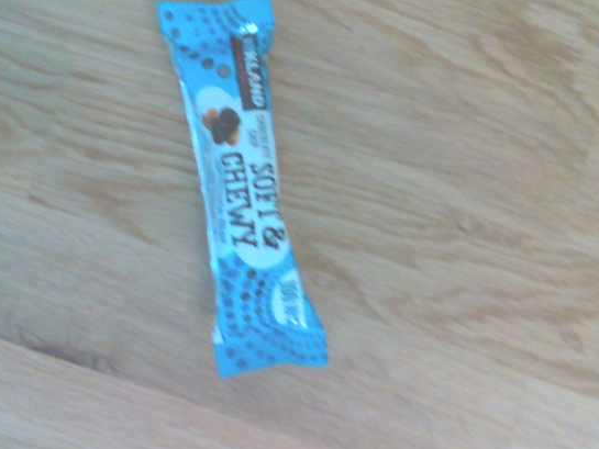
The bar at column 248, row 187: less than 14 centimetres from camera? Nope
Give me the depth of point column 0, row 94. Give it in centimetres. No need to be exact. About 25 centimetres
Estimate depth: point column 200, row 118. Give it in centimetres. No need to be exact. About 24 centimetres
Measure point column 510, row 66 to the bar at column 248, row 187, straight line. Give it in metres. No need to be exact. About 0.12 metres
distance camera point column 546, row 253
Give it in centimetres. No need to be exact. About 27 centimetres
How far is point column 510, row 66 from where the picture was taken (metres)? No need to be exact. About 0.27 metres
